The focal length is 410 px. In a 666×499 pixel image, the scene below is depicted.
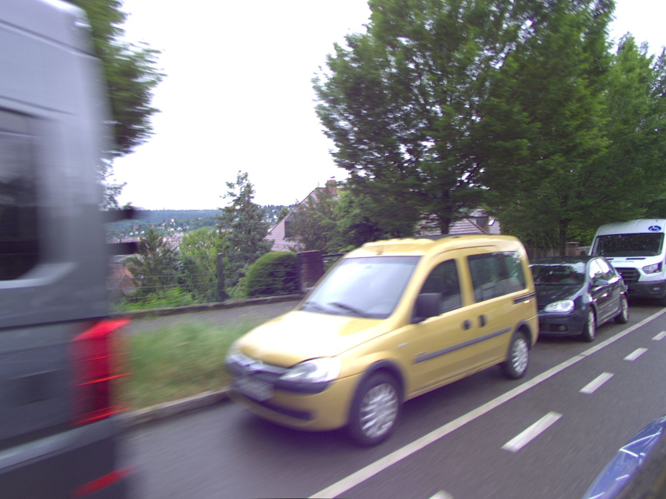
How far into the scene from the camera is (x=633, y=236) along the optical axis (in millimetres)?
13290

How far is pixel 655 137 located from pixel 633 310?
16.8ft

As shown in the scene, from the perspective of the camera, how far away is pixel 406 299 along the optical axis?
20.0 ft

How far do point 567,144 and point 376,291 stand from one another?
15.9 ft

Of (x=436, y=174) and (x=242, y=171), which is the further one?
(x=242, y=171)

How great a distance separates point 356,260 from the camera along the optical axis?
5.15 metres

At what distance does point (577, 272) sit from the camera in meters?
9.06

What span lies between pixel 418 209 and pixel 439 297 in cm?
411

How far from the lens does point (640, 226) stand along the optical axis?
42.9ft

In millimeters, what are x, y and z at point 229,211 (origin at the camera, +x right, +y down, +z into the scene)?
(-7211, -2577, 28052)

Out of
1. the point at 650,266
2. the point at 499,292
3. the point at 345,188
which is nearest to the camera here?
the point at 499,292

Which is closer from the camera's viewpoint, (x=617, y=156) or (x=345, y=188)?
(x=345, y=188)

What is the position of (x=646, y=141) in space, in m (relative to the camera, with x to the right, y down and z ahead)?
(8.68, -2.91, 12.20)

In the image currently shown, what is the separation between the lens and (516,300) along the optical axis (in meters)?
5.23

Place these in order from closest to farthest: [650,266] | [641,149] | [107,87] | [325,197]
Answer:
[107,87]
[650,266]
[641,149]
[325,197]

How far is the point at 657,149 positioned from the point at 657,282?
11.5ft

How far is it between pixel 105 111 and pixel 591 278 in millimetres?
8547

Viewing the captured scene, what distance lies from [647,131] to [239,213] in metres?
22.4

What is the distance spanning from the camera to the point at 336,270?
506 cm

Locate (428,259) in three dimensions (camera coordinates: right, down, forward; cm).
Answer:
(96, 10, 425)

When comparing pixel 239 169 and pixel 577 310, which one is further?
pixel 239 169

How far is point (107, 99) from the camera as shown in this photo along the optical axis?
1.90 metres

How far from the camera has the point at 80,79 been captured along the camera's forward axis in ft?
5.91
